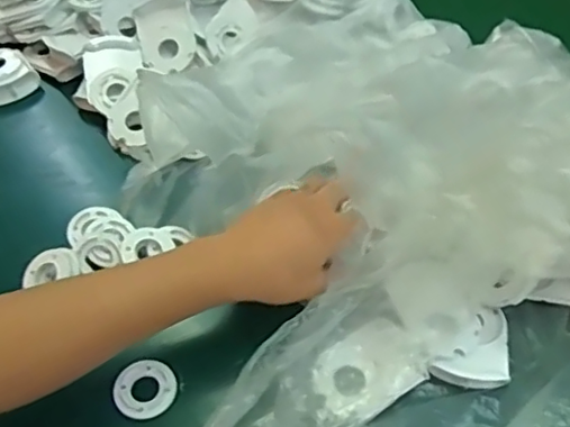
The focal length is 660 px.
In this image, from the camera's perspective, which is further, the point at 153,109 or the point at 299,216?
the point at 153,109

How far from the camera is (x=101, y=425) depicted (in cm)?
46.5

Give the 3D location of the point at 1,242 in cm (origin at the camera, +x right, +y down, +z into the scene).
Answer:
(-24.4, 2.5, 55.9)

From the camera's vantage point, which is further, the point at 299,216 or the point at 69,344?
the point at 299,216

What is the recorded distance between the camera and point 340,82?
536mm

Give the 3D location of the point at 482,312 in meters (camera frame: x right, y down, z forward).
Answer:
(0.154, 0.078, 0.519)

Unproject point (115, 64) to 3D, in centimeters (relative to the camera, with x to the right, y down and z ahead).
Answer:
(-17.0, -14.9, 65.3)

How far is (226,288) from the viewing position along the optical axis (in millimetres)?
461

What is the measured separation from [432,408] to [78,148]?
406mm

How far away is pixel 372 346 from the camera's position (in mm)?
482

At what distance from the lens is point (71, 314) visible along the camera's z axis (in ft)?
1.38

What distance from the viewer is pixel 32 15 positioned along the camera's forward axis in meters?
0.71

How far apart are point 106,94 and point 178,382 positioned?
12.38 inches

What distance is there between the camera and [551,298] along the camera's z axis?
52.4cm

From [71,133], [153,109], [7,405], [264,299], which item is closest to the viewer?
[7,405]

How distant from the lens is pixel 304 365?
0.47 m

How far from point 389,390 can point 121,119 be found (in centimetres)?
36.3

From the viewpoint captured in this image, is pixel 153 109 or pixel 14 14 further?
pixel 14 14

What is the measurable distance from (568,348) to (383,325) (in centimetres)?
14.1

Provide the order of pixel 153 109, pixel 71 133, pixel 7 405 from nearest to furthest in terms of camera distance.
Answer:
pixel 7 405
pixel 153 109
pixel 71 133

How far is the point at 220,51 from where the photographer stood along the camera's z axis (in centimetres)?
68.6

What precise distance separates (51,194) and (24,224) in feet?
0.12

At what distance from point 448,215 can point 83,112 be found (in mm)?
391
